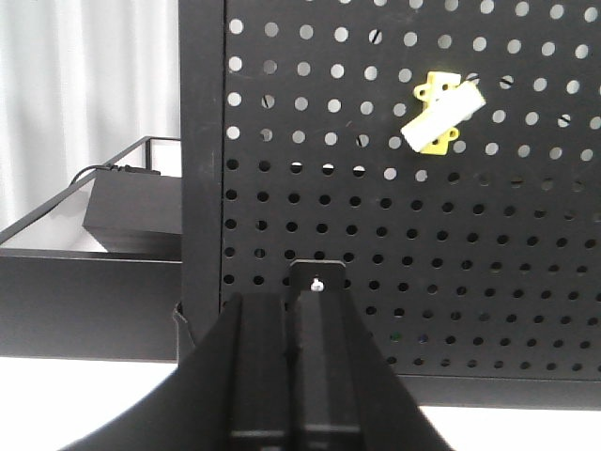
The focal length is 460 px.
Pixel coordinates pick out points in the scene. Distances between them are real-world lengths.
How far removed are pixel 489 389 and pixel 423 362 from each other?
0.044 metres

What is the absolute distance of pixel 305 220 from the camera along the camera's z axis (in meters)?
0.236

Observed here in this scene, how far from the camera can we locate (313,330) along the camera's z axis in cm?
8.9

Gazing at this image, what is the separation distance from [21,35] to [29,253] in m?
0.763

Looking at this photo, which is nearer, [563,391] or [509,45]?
[509,45]

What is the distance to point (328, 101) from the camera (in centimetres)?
21.7

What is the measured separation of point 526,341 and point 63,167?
3.044 ft

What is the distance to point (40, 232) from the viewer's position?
0.332 m

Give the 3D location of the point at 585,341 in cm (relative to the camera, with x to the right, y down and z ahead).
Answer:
(16.8, 7.8, 26.7)

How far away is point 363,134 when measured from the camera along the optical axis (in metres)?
0.223

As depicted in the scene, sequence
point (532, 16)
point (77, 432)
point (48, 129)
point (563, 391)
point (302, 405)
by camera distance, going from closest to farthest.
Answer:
point (302, 405), point (532, 16), point (77, 432), point (563, 391), point (48, 129)

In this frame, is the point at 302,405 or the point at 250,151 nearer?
the point at 302,405

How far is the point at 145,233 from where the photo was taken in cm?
28.4

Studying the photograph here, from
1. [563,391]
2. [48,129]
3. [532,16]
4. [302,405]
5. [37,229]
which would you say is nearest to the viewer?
[302,405]

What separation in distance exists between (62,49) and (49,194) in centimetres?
29.2

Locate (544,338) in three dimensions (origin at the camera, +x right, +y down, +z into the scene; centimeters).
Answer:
(14.2, 7.5, 26.3)

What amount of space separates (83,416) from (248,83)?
20.4 centimetres

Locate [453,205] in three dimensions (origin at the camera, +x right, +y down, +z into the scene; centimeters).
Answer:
(8.2, 0.0, 23.5)

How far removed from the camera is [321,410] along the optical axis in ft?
0.228

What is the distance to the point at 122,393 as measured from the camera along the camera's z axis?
0.275 m

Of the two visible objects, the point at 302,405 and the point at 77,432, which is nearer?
the point at 302,405

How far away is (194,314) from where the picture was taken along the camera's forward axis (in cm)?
25.0

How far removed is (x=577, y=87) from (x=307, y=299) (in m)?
0.193
